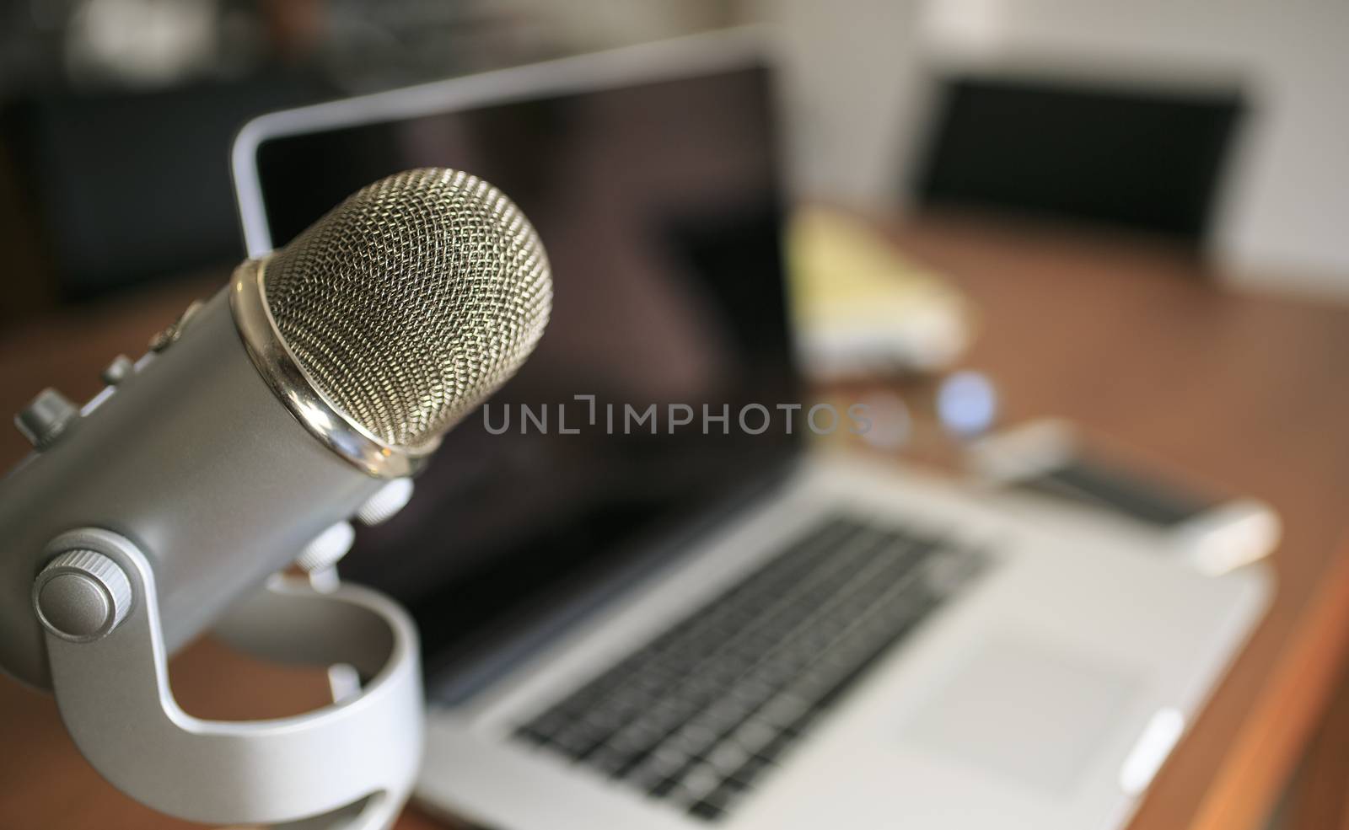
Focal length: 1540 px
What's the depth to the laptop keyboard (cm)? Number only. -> 60
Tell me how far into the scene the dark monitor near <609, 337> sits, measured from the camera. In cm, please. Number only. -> 66
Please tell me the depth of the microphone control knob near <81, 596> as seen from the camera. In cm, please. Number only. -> 42
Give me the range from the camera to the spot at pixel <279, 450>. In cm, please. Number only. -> 43
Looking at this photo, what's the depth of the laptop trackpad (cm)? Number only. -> 59
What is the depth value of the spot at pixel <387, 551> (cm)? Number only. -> 56
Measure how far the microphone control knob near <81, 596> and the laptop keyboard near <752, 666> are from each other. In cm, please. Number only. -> 27
